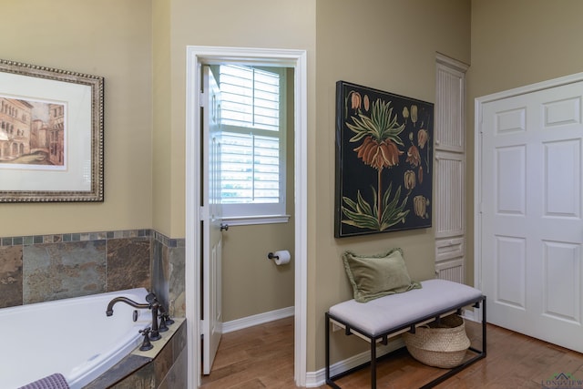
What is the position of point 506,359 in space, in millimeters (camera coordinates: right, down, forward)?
(1577, 1207, 2182)

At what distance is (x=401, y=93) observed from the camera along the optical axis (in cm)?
230

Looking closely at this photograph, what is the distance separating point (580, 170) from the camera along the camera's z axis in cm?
224

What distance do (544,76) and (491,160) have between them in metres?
0.75

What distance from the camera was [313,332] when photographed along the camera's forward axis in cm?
188

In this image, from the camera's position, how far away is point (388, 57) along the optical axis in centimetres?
222

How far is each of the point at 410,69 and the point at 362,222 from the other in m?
1.31

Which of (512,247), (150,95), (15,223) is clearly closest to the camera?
(15,223)

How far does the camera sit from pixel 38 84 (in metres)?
1.86

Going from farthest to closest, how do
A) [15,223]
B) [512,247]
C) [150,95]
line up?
[512,247], [150,95], [15,223]

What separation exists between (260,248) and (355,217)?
1127 millimetres

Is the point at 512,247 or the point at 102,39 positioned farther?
the point at 512,247

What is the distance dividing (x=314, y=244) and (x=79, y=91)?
1.84 metres

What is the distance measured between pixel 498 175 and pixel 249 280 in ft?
8.07

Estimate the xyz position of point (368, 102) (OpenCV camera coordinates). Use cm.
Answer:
(53, -63, 205)

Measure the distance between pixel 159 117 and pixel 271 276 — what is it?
1710mm

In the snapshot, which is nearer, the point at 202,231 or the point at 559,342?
the point at 202,231

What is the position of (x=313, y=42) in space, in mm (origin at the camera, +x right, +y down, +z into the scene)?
(140, -953, 1867)

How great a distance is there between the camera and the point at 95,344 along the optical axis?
1.79m

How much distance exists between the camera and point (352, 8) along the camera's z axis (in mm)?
2025

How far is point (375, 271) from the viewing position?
1957mm

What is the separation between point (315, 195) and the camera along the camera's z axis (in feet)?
6.20

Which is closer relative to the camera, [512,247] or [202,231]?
[202,231]
